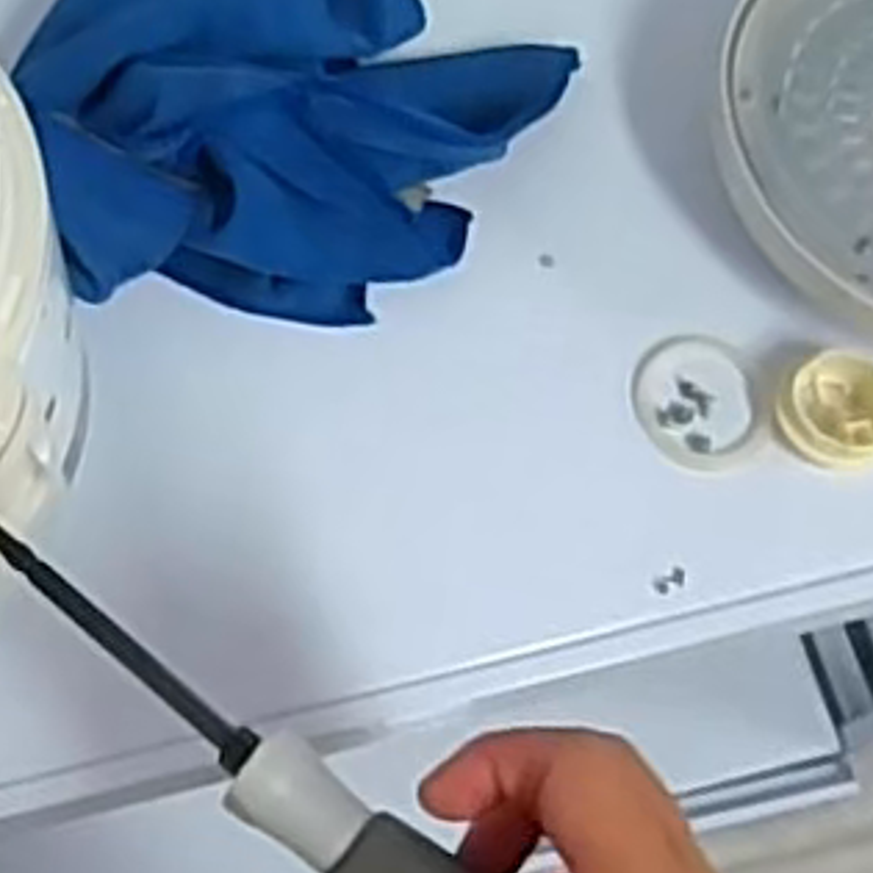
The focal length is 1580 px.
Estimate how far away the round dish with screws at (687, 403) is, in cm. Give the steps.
Opposite edges: (695, 335), (695, 470)
Actual size ≈ 5.3 cm
Size in pixels = 470 - 335 = 135 px
Distance = focal length · actual size / size in pixels = 1580 · 5.3 / 135 = 62.0 cm
